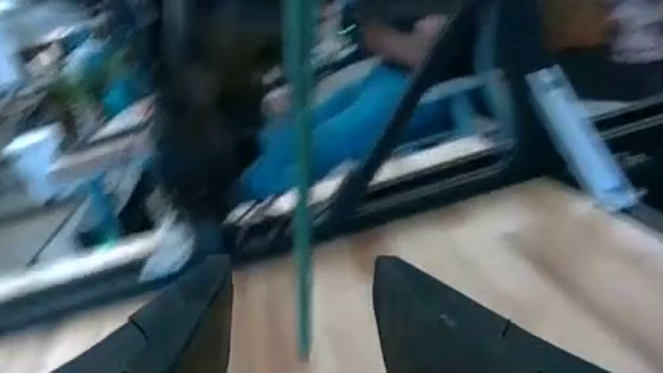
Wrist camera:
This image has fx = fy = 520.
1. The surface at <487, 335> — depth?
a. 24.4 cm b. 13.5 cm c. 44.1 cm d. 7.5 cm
d
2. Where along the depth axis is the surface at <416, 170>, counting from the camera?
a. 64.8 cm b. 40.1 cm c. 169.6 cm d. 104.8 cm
a
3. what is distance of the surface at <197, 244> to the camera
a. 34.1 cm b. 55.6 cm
b
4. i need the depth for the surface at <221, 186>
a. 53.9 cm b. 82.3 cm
a
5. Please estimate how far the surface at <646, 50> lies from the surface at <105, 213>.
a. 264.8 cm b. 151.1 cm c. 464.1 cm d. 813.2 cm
a
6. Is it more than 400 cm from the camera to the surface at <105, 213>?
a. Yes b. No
b
